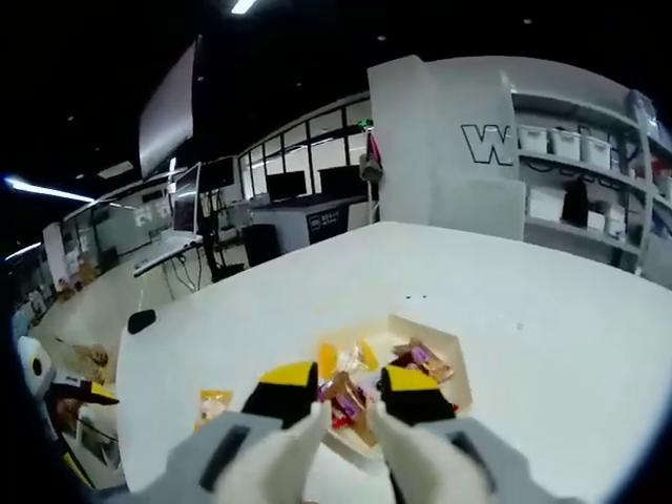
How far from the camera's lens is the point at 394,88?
75.42 inches

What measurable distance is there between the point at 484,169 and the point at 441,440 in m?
2.53

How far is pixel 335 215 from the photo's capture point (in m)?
2.34

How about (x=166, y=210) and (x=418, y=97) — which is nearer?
(x=418, y=97)

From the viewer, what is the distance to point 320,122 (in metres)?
3.46

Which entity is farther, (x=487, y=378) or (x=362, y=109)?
(x=362, y=109)

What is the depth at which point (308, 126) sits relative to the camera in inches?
144.91

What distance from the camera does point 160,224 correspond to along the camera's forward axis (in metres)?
4.55

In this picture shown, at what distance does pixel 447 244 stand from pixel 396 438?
2.465ft

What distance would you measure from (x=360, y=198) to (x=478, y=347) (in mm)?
2448

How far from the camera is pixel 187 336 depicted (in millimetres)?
343

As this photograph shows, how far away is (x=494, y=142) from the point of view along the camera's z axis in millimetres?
1656

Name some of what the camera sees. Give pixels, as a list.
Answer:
- large screen (167, 110)

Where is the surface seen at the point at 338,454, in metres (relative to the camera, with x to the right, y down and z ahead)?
(-0.008, 0.190, 0.161)

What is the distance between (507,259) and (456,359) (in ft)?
1.60

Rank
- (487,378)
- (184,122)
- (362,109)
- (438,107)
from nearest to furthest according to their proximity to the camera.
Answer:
(487,378) < (184,122) < (438,107) < (362,109)

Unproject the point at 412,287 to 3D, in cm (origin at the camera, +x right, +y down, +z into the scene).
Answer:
(14.3, 4.9, 46.8)

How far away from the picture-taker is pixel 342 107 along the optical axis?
3.07 meters
